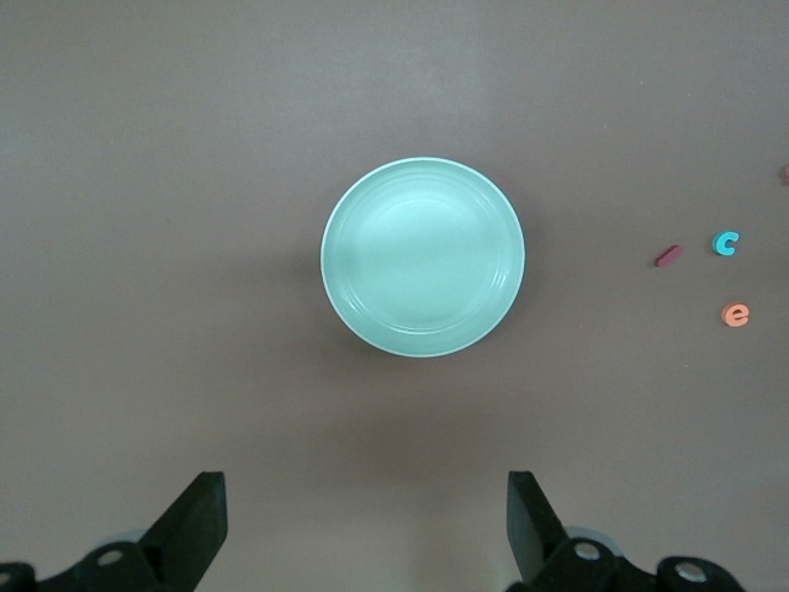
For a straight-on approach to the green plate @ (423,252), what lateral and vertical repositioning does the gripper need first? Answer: 1.4 inches to the right / 3.3 inches up
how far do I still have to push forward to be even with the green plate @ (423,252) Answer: roughly 12.9 inches
